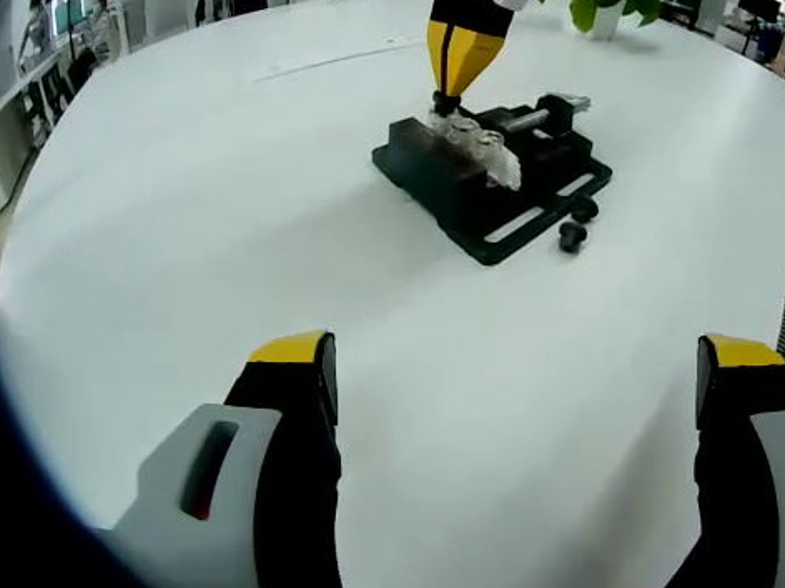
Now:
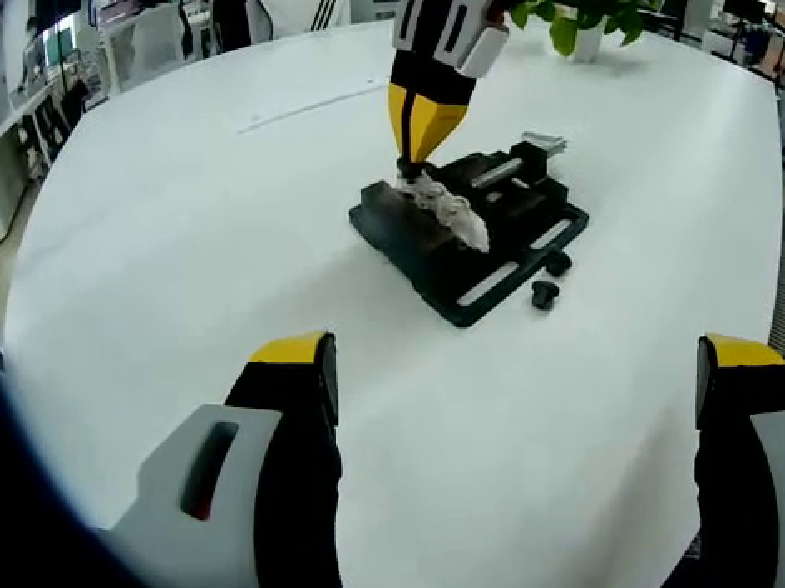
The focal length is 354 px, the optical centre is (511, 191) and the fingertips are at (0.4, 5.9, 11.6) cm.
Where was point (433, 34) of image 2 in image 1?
out of view
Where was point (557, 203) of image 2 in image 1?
[582, 156]
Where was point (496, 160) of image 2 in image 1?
[522, 112]
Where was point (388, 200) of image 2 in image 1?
[418, 134]
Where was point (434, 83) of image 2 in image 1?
[473, 15]
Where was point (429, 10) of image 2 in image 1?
out of view
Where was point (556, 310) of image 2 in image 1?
[582, 256]
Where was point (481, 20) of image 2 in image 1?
out of view
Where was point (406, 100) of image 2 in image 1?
[446, 34]
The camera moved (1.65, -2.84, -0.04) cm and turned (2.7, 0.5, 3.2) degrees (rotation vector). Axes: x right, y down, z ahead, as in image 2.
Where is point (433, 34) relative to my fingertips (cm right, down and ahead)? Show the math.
Same point in image 1: out of view, so can't triangulate
Depth ≈ 19.1 cm
Right of the camera ≈ -4.6 cm
Down from the camera ≈ -9.3 cm
Offset = (right, down, depth) - fingertips = (-4.6, -9.3, 19.1) - (0.4, 5.9, 11.6) = (-5.0, -15.2, 7.5) cm
Between the fingers? no
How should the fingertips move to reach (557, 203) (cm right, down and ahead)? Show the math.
Same point in image 1: (582, 156)
Lens distortion: small
Without the rotation = (582, 156) rotated by (-2.7, -0.5, -3.2) degrees = (577, 169)
Disparity in y = 169 - 203 = -34 px
Pixels from centre = 169 - 191 = -22 px
Depth = (focal length * move down - pixels from centre * move ahead) / disparity = (354 * (-2.84) - (-22) * (-0.04)) / (-34) = (-1005.36 - 0.88) / (-34) = -1006.24 / (-34) = 29.6 cm
Right of the camera = (x - centre x) * depth / focal length = (557 - 511) * 29.6 / 354 = 3.8 cm
Down from the camera = (y - centre y) * depth / focal length = (203 - 191) * 29.6 / 354 = 1.0 cm
Offset = (right, down, depth) - fingertips = (3.8, 1.0, 29.6) - (0.4, 5.9, 11.6) = (3.4, -4.9, 18.0) cm
Between the fingers? no
